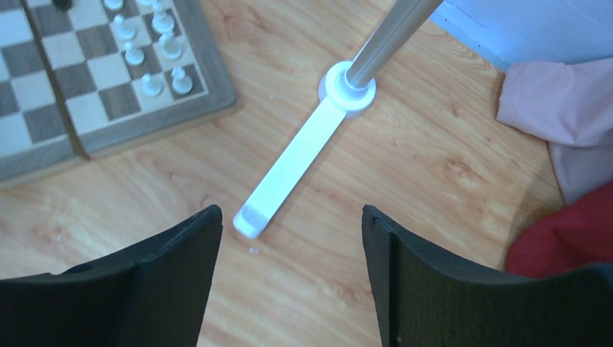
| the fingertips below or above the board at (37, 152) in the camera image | below |
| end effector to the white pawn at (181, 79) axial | 17.3 cm |
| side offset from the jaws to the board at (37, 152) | 22.4 cm to the left |
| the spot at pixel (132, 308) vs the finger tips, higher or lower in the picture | lower |
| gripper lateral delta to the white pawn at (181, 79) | 11.0 cm to the left |
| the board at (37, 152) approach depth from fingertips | 10.2 cm |
